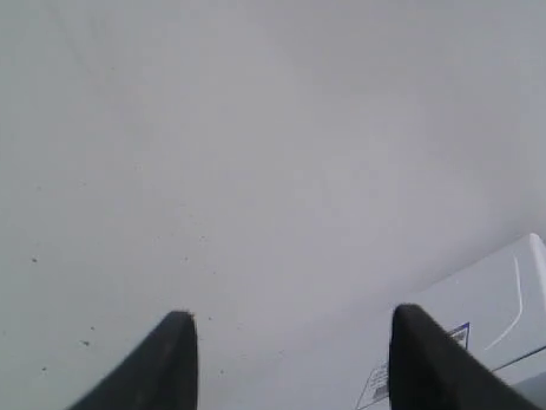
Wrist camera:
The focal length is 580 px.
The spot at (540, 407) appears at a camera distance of 31cm.
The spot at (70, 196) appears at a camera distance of 76cm.
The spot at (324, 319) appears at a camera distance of 69cm.
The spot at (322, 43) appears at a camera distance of 62cm.
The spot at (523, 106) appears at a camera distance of 57cm.
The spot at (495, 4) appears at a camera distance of 55cm.
